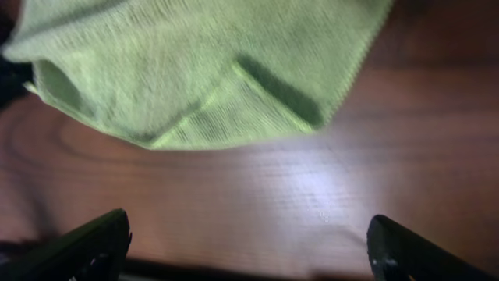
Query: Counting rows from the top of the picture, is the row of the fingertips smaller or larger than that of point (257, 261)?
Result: smaller
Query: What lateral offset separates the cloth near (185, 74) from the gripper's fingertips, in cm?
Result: 4.6 cm to the left
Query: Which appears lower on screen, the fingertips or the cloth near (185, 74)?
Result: the fingertips
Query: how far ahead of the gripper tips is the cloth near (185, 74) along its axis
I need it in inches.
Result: 4.6 in
